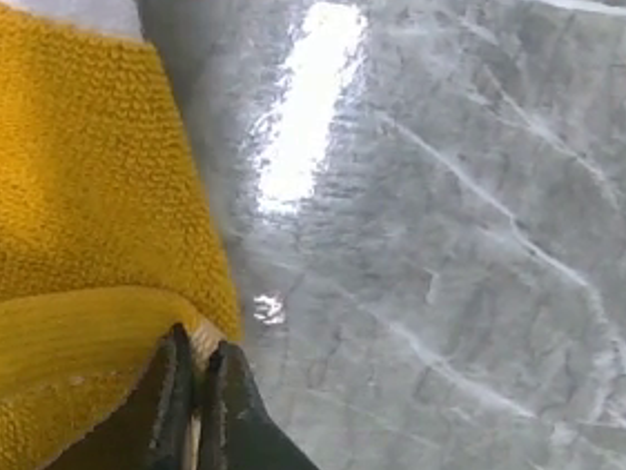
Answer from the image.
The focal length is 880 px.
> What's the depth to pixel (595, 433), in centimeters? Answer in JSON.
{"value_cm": 18.5}
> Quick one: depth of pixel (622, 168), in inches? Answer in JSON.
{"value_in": 6.2}
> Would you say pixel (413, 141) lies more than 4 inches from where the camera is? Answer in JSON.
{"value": true}
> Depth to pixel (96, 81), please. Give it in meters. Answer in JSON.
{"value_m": 0.123}
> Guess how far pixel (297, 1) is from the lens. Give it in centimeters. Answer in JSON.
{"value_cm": 13.5}
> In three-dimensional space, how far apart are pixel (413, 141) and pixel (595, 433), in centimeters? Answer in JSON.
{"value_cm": 8.0}
